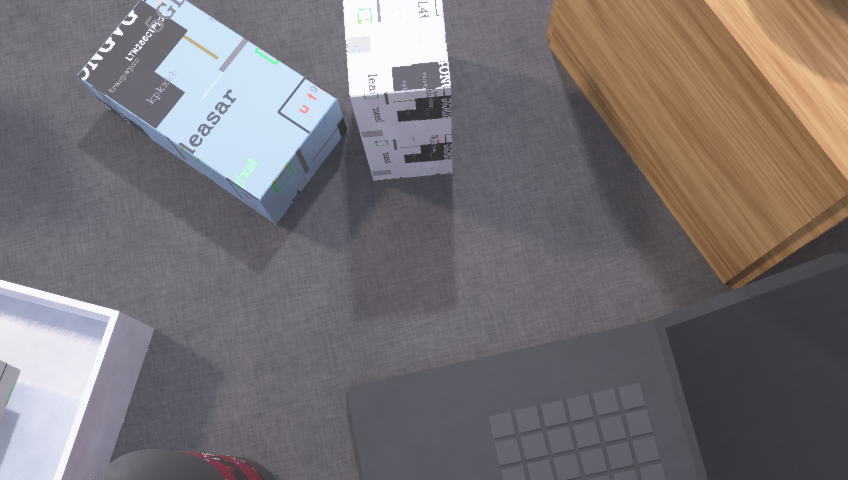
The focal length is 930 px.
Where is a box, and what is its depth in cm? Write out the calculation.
Location: (400, 85)
Edges: (349, 91), (449, 83)
Apparent span = √((449 - 349)² + (91 - 83)²) = 100 px
Actual span ≈ 6.1 cm
Distance = focal length × actual span / apparent span = 930 × 6.1 / 100 = 56.7 cm
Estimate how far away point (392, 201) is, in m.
0.719
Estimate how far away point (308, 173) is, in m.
0.714
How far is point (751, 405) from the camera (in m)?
0.605
